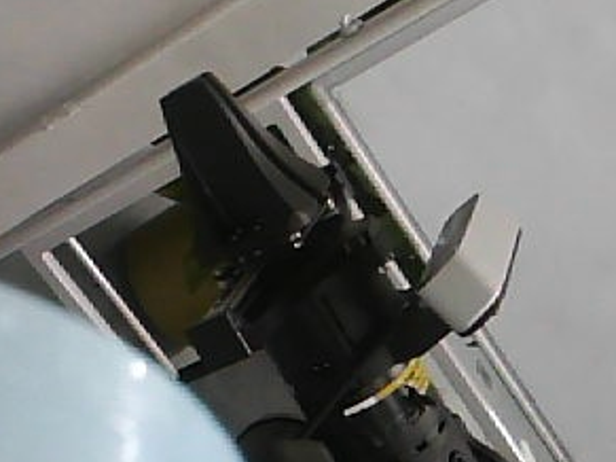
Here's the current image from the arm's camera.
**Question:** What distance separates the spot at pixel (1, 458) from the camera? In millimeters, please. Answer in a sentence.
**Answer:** Seen from the camera, the spot at pixel (1, 458) lies at a depth of 66 millimeters.

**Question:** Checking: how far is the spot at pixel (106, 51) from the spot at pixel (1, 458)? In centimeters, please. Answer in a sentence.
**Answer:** Measured point to point, the spot at pixel (106, 51) and the spot at pixel (1, 458) are 151.1 centimeters apart.

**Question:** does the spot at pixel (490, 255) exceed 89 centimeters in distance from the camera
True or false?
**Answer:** False

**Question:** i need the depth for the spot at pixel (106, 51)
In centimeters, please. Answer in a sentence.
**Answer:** From the viewpoint of this photo, the spot at pixel (106, 51) is 152.6 centimeters away.

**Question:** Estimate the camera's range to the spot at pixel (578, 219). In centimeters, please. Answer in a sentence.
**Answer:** The z-distance from the camera to the spot at pixel (578, 219) is 114.2 centimeters.

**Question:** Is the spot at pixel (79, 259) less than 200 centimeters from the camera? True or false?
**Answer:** True

